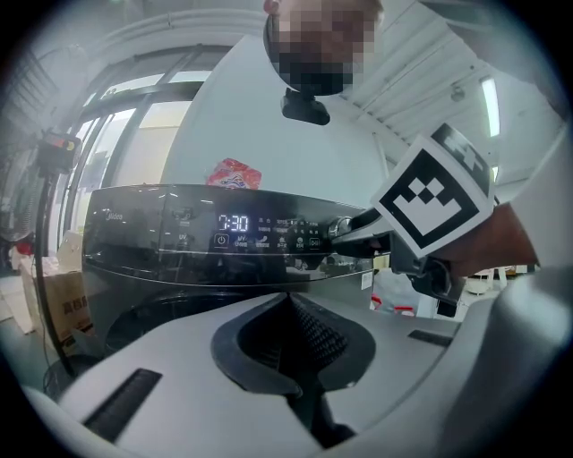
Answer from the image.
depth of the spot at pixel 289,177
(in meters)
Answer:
1.132
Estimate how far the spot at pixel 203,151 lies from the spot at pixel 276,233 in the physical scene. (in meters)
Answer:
1.128
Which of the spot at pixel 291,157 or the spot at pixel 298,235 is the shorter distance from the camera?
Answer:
spot at pixel 298,235
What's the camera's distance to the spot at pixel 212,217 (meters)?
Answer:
0.172
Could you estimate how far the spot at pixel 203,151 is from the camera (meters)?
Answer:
0.887
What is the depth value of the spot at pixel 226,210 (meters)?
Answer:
0.180
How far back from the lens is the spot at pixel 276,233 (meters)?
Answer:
0.199
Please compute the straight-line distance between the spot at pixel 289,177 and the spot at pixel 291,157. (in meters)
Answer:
0.205
